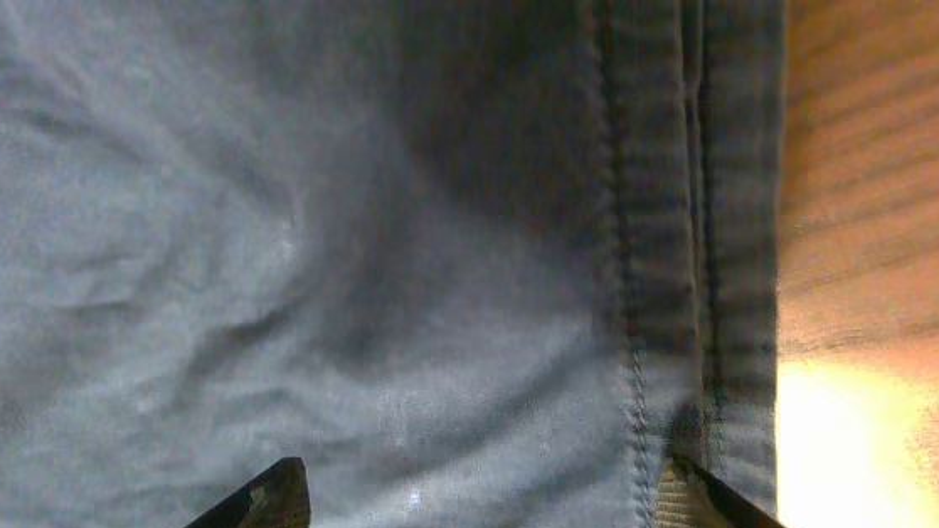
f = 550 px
What's the along-axis gap between the gripper tips and the stitched hem @ column 687, row 253?
A. 1.7 cm
B. 2.8 cm

A

How should I move — left/right, up/down — so the gripper aims at the stitched hem @ column 687, row 253?
A. right: 3.6 cm / down: 4.0 cm
B. left: 3.6 cm / down: 4.0 cm
C. right: 3.6 cm / up: 4.0 cm
D. left: 3.6 cm / up: 4.0 cm

C

